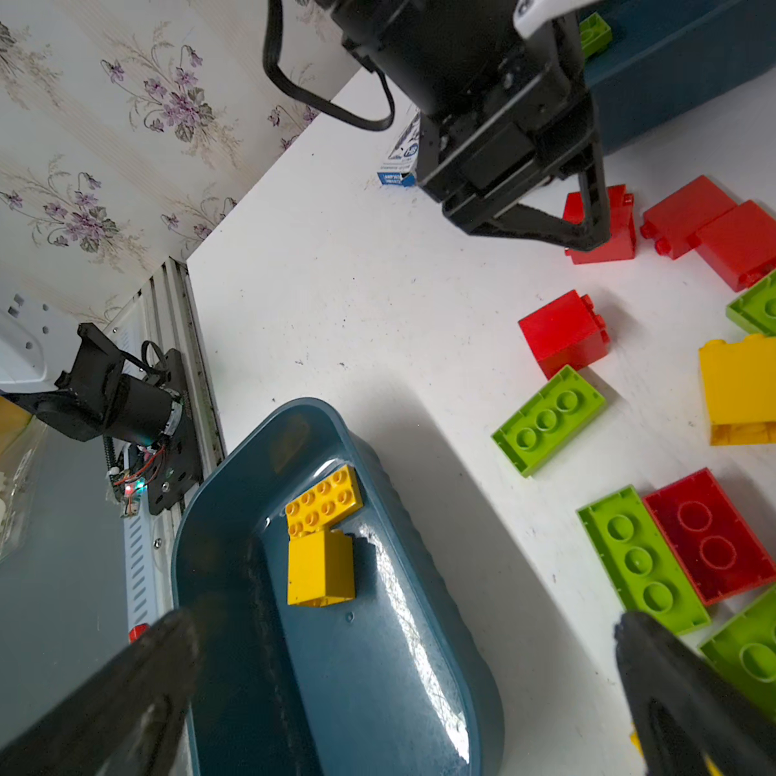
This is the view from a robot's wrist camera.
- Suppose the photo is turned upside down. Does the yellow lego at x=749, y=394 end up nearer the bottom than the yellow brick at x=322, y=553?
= yes
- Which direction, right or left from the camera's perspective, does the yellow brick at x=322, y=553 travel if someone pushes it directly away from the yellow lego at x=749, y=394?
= left
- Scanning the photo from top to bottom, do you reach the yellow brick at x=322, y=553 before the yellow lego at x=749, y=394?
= no
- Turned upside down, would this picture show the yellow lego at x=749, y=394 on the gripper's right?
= no
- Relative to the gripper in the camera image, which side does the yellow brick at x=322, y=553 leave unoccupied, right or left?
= right
